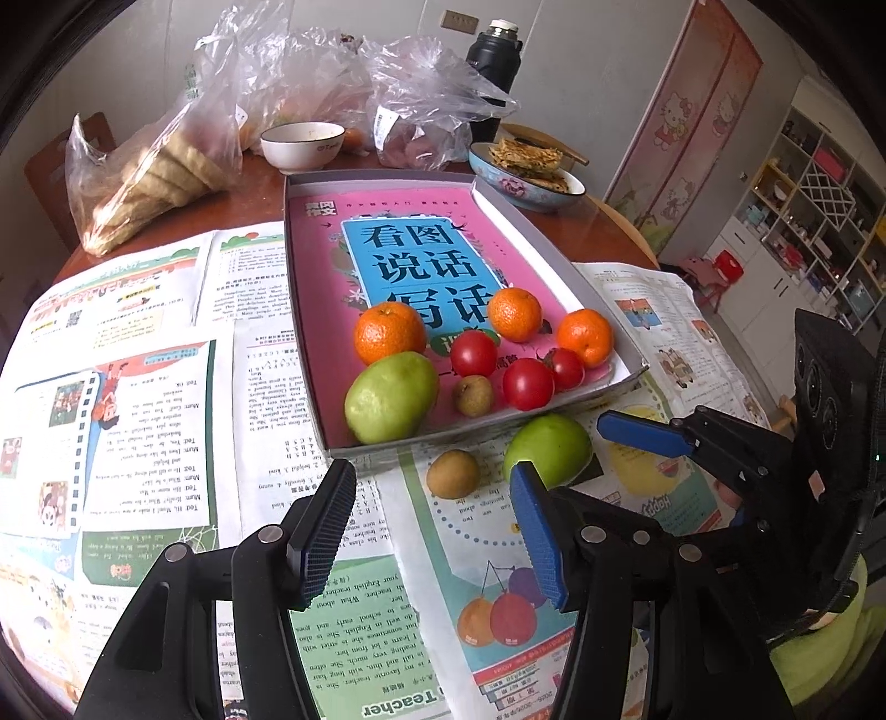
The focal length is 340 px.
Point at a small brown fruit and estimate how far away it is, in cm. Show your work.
Position in the image: (452, 473)
Edge pixels: (427, 488), (478, 463)
Span in pixels = sqrt((478 - 427)^2 + (488 - 463)^2) = 57 px
True span: about 2.8 cm
Depth = focal length * true span / span in pixels = 340 * 2.8 / 57 = 16.7 cm
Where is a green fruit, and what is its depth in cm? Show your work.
Position in the image: (389, 396)
Edge pixels: (344, 409), (438, 387)
Span in pixels = sqrt((438 - 344)^2 + (409 - 387)^2) = 97 px
True span: about 4.5 cm
Depth = focal length * true span / span in pixels = 340 * 4.5 / 97 = 15.8 cm
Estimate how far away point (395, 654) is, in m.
0.120
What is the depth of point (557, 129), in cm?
107.1
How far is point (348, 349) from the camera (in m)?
0.204
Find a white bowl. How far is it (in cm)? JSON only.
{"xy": [301, 145], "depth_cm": 30.8}
